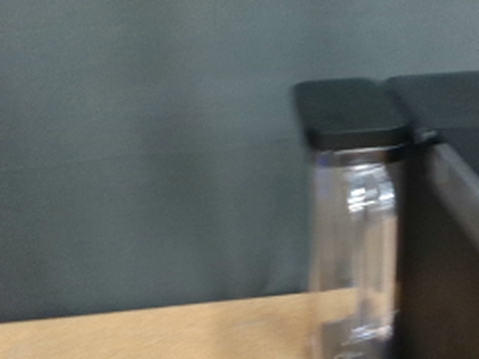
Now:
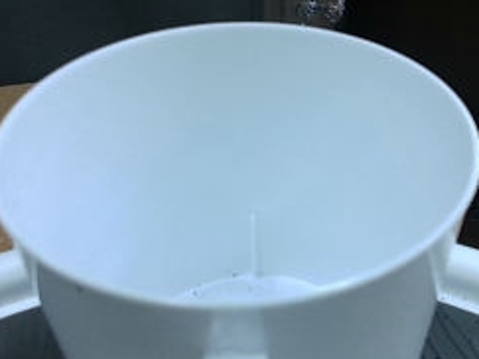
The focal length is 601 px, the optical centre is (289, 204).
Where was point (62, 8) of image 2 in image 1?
[144, 252]
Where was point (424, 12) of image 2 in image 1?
[463, 354]
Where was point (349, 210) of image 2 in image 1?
out of view
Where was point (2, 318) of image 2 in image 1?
out of view
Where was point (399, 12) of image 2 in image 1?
[437, 354]
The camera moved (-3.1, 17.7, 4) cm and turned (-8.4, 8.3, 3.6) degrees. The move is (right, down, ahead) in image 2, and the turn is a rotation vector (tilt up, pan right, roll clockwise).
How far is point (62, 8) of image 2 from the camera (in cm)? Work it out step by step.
Match in image 1: (144, 252)
Lens distortion: small
Without the rotation = (144, 252) rotated by (8.4, -8.3, -3.6) degrees = (49, 176)
Shift in y = 176 − 8 = 168 px
Pixels from centre = 176 − 204 = -28 px
Depth = (focal length × move down − pixels from centre × move ahead) ÷ shift = (601 × 17.7 − (-28) × 4) ÷ 168 = (10637.7 − (-112)) ÷ 168 = 10749.7 ÷ 168 = 64.0 cm
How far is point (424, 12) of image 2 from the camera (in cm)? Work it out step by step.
Match in image 1: (463, 354)
Lens distortion: small
Without the rotation = (463, 354) rotated by (8.4, -8.3, -3.6) degrees = (375, 252)
Shift in y = 252 − 12 = 240 px
Pixels from centre = 252 − 204 = 48 px
Depth = (focal length × move down − pixels from centre × move ahead) ÷ shift = (601 × 17.7 − 48 × 4) ÷ 240 = (10637.7 − 192) ÷ 240 = 10445.7 ÷ 240 = 43.5 cm
